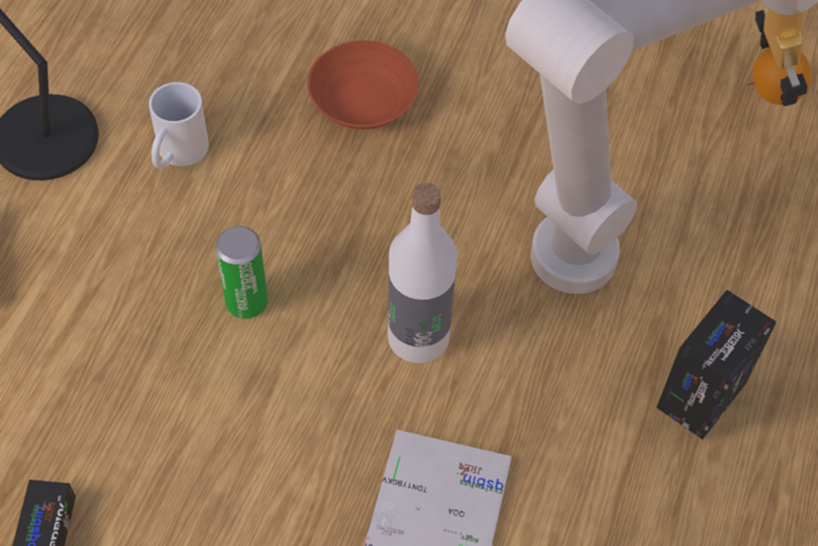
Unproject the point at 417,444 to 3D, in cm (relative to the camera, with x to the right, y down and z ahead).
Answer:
(1.0, 20.0, 160.4)

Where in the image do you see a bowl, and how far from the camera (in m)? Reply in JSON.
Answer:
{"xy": [363, 84], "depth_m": 1.896}

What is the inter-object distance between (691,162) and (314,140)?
19.90 inches

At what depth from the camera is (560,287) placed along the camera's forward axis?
5.640 ft

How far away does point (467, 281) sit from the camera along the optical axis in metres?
1.735

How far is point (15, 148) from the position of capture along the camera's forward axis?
180.8cm

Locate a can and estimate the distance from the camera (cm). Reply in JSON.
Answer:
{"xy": [242, 271], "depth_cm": 160.3}

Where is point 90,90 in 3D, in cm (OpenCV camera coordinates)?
(-43.6, -25.0, 188.5)

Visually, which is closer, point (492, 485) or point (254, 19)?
point (492, 485)

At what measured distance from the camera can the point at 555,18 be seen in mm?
1285

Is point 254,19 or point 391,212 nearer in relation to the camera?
point 391,212

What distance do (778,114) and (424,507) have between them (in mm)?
760

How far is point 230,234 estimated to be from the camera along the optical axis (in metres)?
1.605

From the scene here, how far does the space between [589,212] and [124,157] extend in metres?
0.633

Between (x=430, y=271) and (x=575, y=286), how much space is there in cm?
27.3

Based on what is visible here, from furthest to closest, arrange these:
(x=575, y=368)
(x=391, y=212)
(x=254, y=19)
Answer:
(x=254, y=19) > (x=391, y=212) > (x=575, y=368)

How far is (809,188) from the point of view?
182.4 cm

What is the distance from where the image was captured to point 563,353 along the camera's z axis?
1684 mm

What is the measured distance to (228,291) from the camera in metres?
1.649
